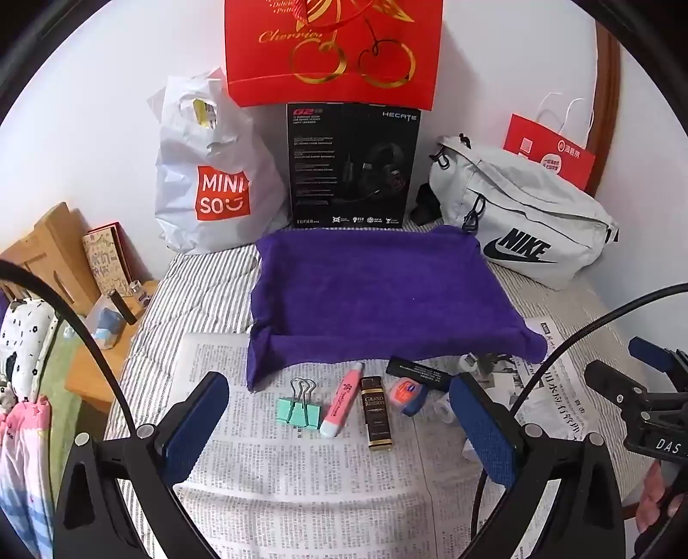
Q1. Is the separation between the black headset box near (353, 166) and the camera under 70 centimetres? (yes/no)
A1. yes

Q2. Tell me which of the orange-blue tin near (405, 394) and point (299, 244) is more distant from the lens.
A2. point (299, 244)

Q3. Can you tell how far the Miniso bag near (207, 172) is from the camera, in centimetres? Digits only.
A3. 31.6

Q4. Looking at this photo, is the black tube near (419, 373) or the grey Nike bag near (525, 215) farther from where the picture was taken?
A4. grey Nike bag

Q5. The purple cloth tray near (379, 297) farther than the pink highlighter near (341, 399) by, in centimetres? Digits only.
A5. 10.6

